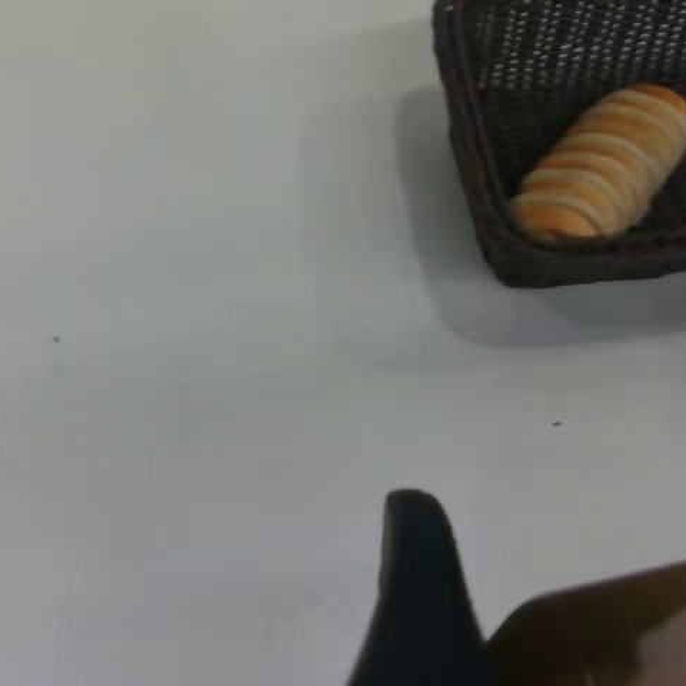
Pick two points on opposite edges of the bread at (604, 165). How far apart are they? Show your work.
Real size ≈ 6.4 cm
Opposite edges: (568, 132), (649, 206)
Size in the image = √((649 − 568)² + (206 − 132)²) = 110 px
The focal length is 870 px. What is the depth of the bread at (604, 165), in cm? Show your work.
Depth = focal length × real size ÷ size in the image = 870 × 6.4 ÷ 110 = 50.6 cm
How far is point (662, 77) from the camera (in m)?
0.58
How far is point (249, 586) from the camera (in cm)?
46.8
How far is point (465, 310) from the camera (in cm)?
53.4
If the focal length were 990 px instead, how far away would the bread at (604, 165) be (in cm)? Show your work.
Depth = focal length × real size ÷ size in the image = 990 × 6.4 ÷ 110 = 57.6 cm
